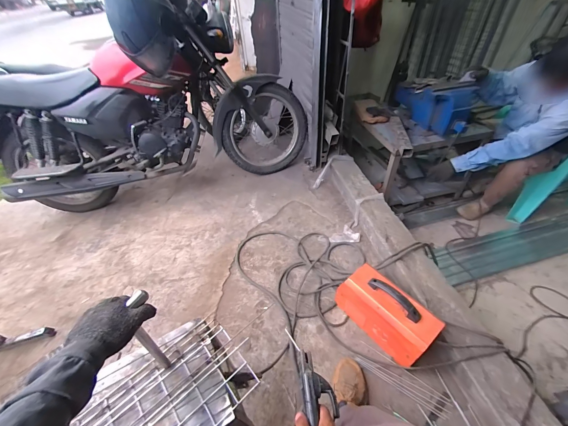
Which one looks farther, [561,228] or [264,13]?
[264,13]

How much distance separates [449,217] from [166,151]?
198.5 cm

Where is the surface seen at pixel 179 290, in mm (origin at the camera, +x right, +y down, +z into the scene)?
(-498, 372, 1210)

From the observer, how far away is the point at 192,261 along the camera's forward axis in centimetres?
132.7

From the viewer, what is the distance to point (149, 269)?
1328 mm

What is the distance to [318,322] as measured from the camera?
102.7 centimetres

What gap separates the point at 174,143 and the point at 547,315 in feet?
7.205

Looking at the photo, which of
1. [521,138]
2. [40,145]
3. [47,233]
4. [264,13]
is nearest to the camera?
[521,138]

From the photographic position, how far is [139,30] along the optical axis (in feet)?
3.288

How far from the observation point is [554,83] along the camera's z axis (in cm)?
117.6

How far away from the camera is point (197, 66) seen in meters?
1.418

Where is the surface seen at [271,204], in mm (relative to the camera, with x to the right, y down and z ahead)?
(-75, -56, 1584)

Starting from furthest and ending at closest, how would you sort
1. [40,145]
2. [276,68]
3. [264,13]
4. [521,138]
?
[276,68], [264,13], [40,145], [521,138]

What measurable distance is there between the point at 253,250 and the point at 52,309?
0.987 metres

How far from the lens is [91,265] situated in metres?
1.398

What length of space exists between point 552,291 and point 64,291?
249.4 centimetres

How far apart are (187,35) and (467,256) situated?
196.3 centimetres

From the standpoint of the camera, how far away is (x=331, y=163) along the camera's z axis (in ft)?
5.375

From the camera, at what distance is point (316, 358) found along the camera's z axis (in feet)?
3.031

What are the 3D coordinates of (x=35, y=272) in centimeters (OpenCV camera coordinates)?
(-133.2, 32.0, 135.8)

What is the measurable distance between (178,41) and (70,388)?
1411mm

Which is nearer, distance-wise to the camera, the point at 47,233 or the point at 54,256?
the point at 54,256

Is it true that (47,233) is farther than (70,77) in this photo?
Yes
